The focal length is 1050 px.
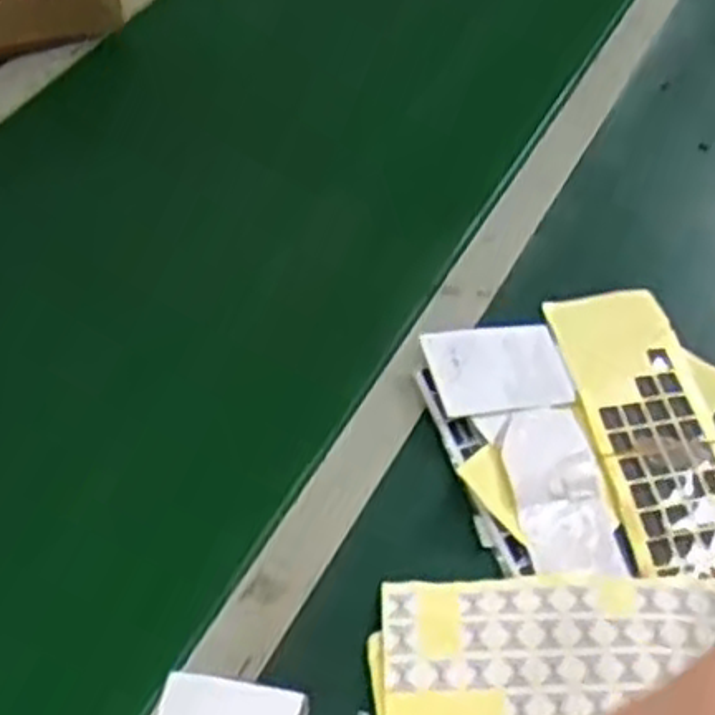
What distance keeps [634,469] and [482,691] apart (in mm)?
185

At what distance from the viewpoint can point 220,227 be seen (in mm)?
1058

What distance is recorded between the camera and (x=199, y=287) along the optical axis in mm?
1099

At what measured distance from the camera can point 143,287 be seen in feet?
3.632

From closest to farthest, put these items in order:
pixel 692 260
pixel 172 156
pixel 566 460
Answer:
pixel 566 460, pixel 692 260, pixel 172 156

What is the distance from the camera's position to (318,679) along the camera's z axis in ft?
2.029

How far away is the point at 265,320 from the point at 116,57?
0.980 ft

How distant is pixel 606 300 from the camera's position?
30.19 inches

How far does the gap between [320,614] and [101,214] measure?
0.558m

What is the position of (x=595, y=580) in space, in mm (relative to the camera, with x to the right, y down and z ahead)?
(143, 134, 631)

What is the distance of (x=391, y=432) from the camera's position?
0.714 metres

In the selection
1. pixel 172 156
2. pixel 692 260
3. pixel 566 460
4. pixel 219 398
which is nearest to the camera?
pixel 566 460

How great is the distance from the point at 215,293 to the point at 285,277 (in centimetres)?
8.0

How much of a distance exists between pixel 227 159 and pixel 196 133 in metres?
0.038

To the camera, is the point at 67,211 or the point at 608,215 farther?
the point at 67,211

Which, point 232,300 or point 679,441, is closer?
point 679,441

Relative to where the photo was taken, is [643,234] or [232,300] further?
[232,300]

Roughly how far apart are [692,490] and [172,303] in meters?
0.616

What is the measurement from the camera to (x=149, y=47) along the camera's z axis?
977 mm

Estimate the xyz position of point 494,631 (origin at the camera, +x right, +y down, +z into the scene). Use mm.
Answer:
(79, 156, 609)

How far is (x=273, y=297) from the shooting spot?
108.6 cm

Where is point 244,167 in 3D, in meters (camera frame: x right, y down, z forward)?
(-0.108, -0.182, 1.004)

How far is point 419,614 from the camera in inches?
24.13
